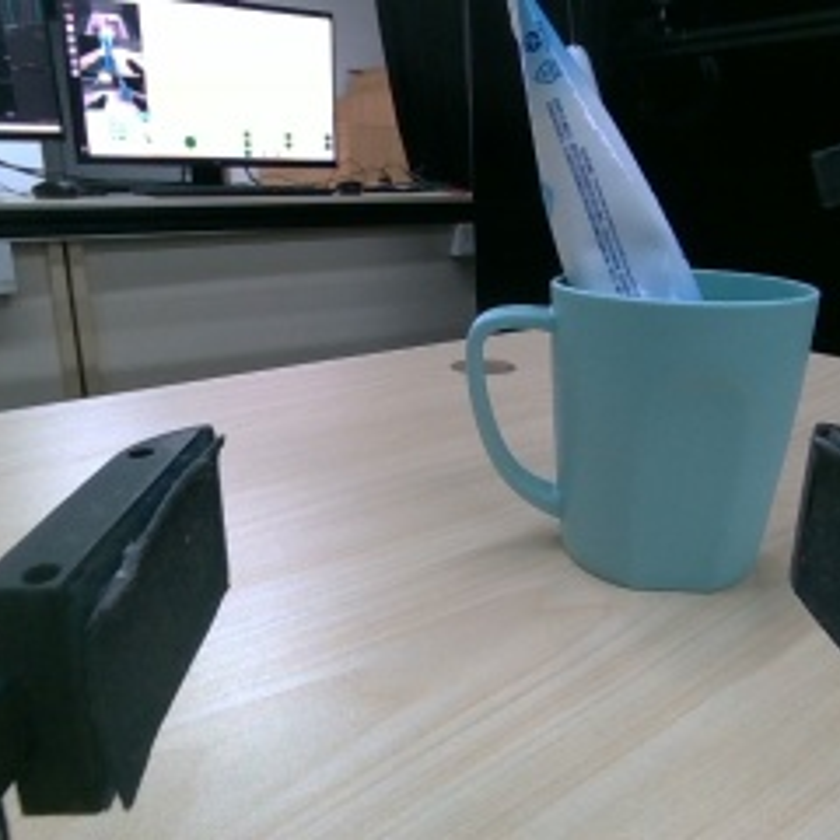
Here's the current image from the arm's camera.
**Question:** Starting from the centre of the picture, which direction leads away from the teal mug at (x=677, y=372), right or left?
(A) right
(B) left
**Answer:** B

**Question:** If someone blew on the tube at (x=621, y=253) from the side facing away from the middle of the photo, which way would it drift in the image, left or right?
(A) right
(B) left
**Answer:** B

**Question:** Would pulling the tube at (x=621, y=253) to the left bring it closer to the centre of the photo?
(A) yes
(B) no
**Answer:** A

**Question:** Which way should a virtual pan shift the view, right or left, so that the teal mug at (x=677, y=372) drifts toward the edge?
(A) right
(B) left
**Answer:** B

